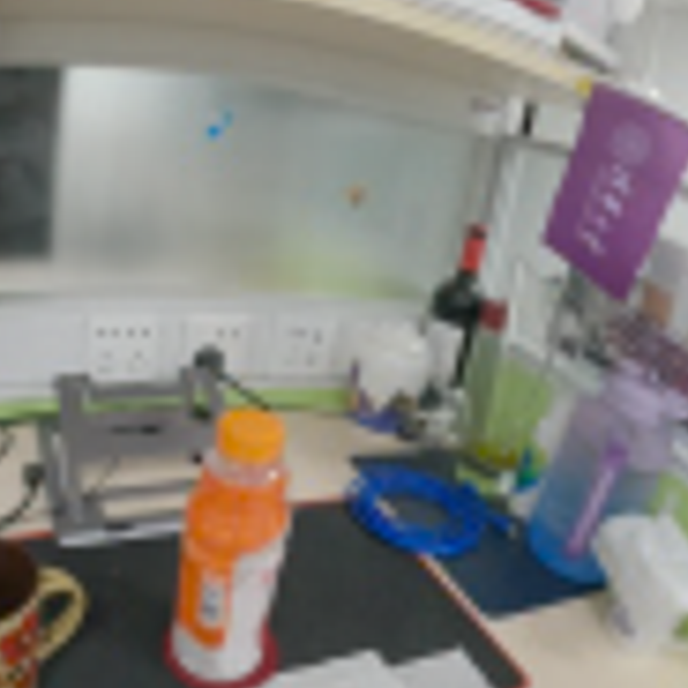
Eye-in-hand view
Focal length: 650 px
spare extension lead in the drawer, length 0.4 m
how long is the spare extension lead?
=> The spare extension lead is 0.4 m long.
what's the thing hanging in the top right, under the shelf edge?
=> A purple pennant with white markings
Distance of the dark mat @ (x=115, y=684) from the lens? (in centimeters)
=> About 38.2 centimetres
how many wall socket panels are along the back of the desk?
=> There are three socket panels.
In this picture, how far from the camera is the spot @ (x=534, y=572)? (in centimeters)
=> About 63.3 centimetres
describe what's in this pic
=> A cluttered desk with an orange drink on a dark mat, a grey metal stand, a coiled blue cable, a mug at the left edge, and assorted bottles and a jug toward the right.
Where along the depth axis is the spot @ (x=624, y=190), counting from the camera? (in centimeters)
=> About 58.4 centimetres
Find out if the orange bottle @ (x=235, y=549) is farther than 20 centimetres from the camera
=> Yes
